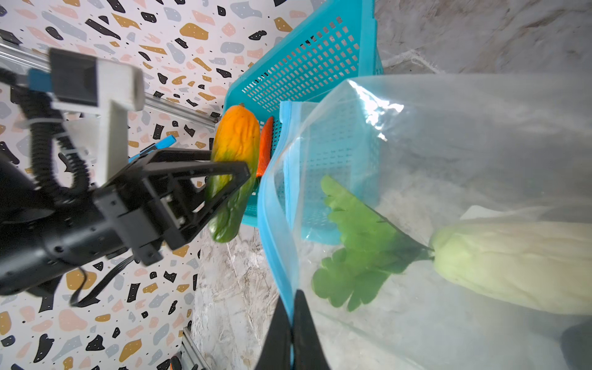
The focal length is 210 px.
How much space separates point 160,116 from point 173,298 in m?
0.604

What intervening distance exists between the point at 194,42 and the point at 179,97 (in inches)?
10.72

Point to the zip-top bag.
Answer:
(464, 144)

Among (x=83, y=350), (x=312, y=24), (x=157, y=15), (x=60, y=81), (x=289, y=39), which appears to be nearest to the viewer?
(x=60, y=81)

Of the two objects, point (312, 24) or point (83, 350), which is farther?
point (83, 350)

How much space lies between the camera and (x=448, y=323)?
20.1 centimetres

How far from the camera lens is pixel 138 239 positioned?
15.0 centimetres

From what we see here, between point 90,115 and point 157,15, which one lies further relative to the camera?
point 157,15

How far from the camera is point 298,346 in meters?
0.063

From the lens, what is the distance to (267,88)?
40.1 cm

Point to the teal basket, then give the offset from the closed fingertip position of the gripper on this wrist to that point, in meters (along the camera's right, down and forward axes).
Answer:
[307, 58], offset (0.026, -0.230, 0.224)

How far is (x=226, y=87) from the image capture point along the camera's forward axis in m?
0.632

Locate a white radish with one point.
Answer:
(512, 262)

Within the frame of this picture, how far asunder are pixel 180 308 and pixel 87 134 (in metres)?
0.779

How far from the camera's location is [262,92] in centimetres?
41.5

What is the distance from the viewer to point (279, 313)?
77mm

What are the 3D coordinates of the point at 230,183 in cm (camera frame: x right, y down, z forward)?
(-5.5, 0.1, 18.7)

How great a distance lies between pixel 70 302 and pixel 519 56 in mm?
994

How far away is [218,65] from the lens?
547 mm

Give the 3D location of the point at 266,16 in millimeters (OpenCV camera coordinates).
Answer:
(-50, -308, 410)

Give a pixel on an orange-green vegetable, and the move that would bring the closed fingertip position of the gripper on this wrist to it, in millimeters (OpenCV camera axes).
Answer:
[237,137], offset (-50, -91, 101)
